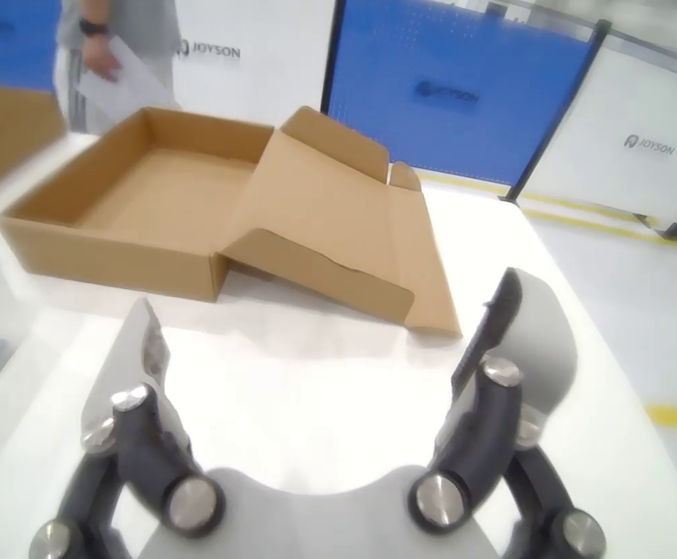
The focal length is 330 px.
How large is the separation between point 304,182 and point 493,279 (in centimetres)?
28.7

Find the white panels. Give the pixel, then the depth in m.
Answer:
(649, 114), 2.169 m

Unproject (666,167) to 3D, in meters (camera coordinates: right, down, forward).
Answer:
(2.555, -0.869, 2.447)

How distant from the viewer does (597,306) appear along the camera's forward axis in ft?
6.356

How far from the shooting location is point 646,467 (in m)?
0.288

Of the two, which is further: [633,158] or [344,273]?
[633,158]

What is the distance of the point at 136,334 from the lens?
0.097 meters

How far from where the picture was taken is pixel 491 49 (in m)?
1.923

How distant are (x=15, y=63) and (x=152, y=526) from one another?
3.224m

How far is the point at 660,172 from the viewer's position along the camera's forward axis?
247.8 cm

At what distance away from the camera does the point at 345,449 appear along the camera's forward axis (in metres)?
0.256

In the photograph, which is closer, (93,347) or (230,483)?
(230,483)

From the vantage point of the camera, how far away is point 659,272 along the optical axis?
2.367m

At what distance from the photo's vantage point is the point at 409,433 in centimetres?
27.4

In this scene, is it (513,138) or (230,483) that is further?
(513,138)

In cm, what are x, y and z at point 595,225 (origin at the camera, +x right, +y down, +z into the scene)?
(210.4, -44.1, 266.2)

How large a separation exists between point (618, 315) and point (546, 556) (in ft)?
8.103

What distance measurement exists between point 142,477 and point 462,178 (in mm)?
2775
